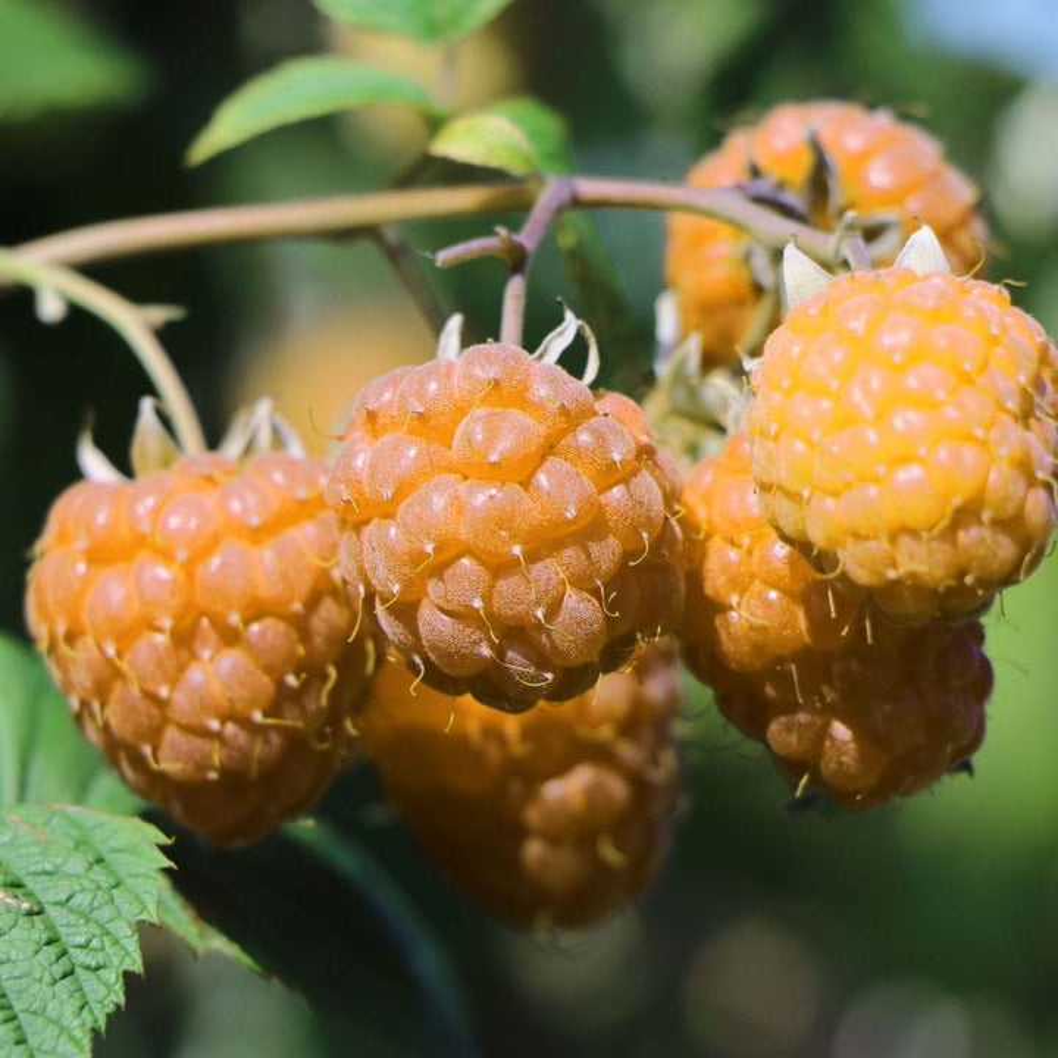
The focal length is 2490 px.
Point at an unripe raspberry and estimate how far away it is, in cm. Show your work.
Location: (206, 635)
Opposite edges: (144, 476), (276, 823)
Apparent span = √((276 - 144)² + (823 - 476)²) = 371 px
True span ≈ 2.0 cm
Distance = focal length × true span / apparent span = 2490 × 2.0 / 371 = 13.4 cm
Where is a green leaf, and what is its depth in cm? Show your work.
Location: (304, 100)
Opposite edges: (190, 147), (422, 85)
Apparent span = √((422 - 190)² + (147 - 85)²) = 240 px
True span ≈ 1.5 cm
Distance = focal length × true span / apparent span = 2490 × 1.5 / 240 = 15.6 cm
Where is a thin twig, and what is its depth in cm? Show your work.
Location: (410, 206)
Opposite edges: (16, 247), (828, 235)
Apparent span = √((828 - 16)² + (247 - 235)²) = 812 px
True span ≈ 5.0 cm
Distance = focal length × true span / apparent span = 2490 × 5.0 / 812 = 15.3 cm
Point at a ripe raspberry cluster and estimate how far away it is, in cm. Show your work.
Location: (820, 657)
Opposite edges: (685, 498), (941, 775)
Apparent span = √((941 - 685)² + (775 - 498)²) = 377 px
True span ≈ 2.0 cm
Distance = focal length × true span / apparent span = 2490 × 2.0 / 377 = 13.2 cm
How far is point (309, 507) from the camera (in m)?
0.138
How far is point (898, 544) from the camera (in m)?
0.121
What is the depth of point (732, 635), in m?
0.133
